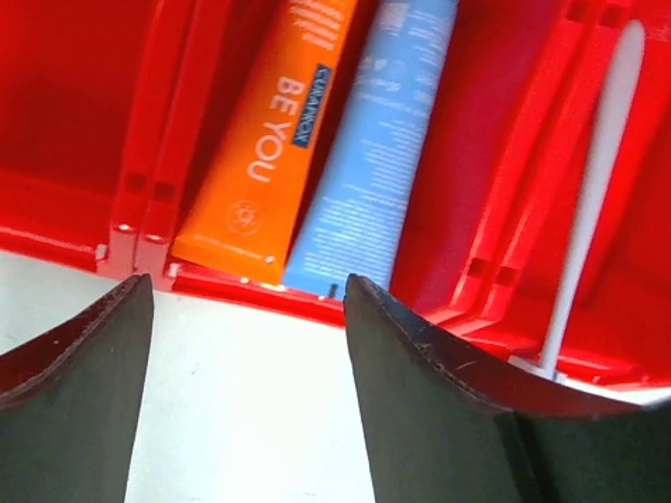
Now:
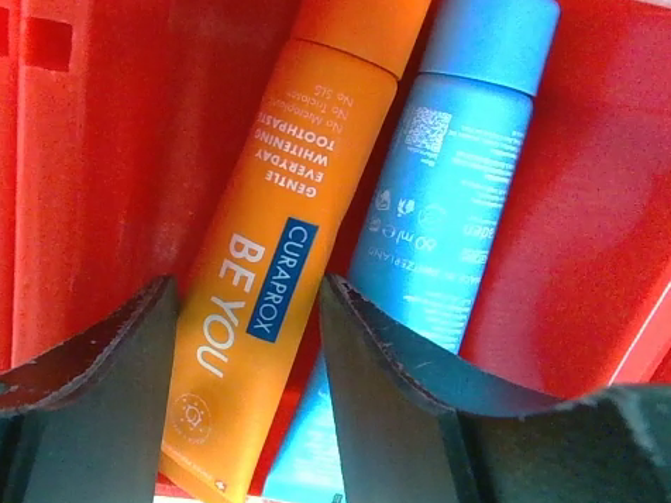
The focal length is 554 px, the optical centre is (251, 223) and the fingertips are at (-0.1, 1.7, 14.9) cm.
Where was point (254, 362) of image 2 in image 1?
[296, 164]
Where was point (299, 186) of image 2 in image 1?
[323, 43]
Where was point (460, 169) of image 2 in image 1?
[414, 39]
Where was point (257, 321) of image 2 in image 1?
[297, 135]
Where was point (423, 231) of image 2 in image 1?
[392, 78]
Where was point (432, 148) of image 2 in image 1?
[396, 25]
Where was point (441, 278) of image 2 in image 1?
[402, 110]
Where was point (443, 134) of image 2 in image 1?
[403, 16]
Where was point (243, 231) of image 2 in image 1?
[288, 74]
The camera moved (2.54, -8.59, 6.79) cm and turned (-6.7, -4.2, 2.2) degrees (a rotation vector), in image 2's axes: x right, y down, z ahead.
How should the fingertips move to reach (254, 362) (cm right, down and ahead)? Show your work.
Same point in image 1: (296, 164)
Lens distortion: small
Corrected for the turn = (296, 164) rotated by (6.7, 4.2, -2.2) degrees = (335, 94)
Disparity in y = 94 - 362 = -268 px
Pixels from centre = 94 - 223 = -129 px
Depth = (focal length * move down - pixels from centre * move ahead) / disparity = (554 * (-8.59) - (-129) * 6.79) / (-268) = (-4758.86 - (-875.91)) / (-268) = -3882.95 / (-268) = 14.5 cm
Right of the camera = (x - centre x) * depth / focal length = (254 - 251) * 14.5 / 554 = 0.1 cm
Down from the camera = (y - centre y) * depth / focal length = (362 - 223) * 14.5 / 554 = 3.6 cm
Offset = (right, down, depth) - fingertips = (0.1, 3.6, 14.5) - (-0.1, 1.7, 14.9) = (0.2, 1.9, -0.4) cm
Between the fingers? yes
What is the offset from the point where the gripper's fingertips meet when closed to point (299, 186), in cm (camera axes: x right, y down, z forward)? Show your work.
Same point in image 1: (323, 43)
Lens distortion: small
Corrected for the turn = (323, 43) rotated by (6.7, 4.2, -2.2) degrees = (361, -38)
Disparity in y = -38 - 186 = -224 px
Pixels from centre = -38 - 223 = -261 px
Depth = (focal length * move down - pixels from centre * move ahead) / disparity = (554 * (-8.59) - (-261) * 6.79) / (-224) = (-4758.86 - (-1772.19)) / (-224) = -2986.67 / (-224) = 13.3 cm
Right of the camera = (x - centre x) * depth / focal length = (299 - 251) * 13.3 / 554 = 1.2 cm
Down from the camera = (y - centre y) * depth / focal length = (186 - 223) * 13.3 / 554 = -0.9 cm
Offset = (right, down, depth) - fingertips = (1.2, -0.9, 13.3) - (-0.1, 1.7, 14.9) = (1.3, -2.6, -1.6) cm
Between the fingers? no
